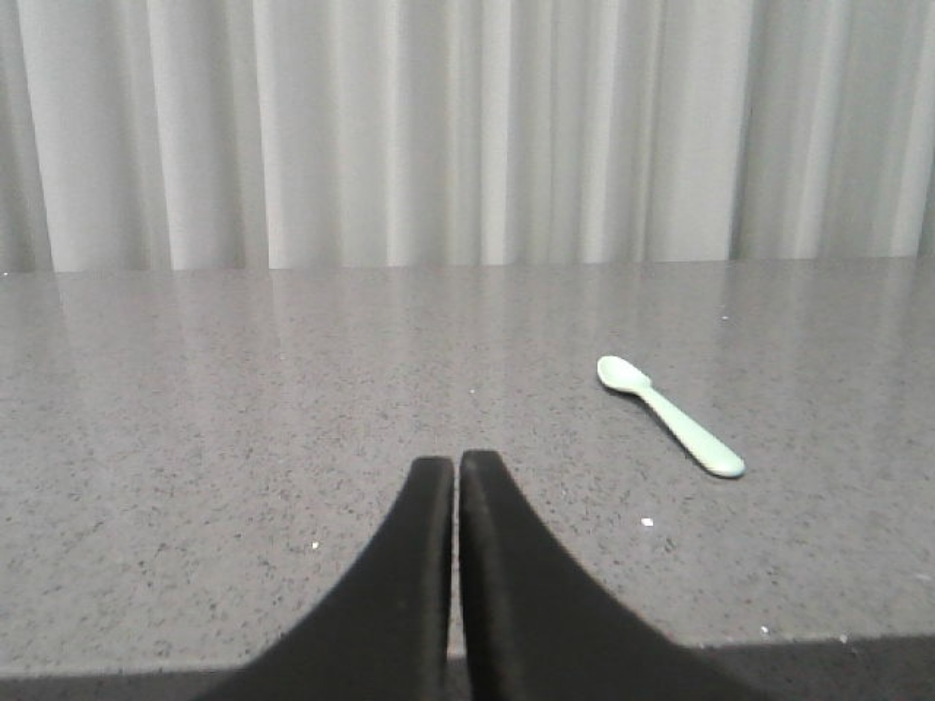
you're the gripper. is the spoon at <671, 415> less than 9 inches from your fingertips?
No
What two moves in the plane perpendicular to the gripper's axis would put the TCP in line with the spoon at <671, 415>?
Right 5.5 inches and down 5.9 inches
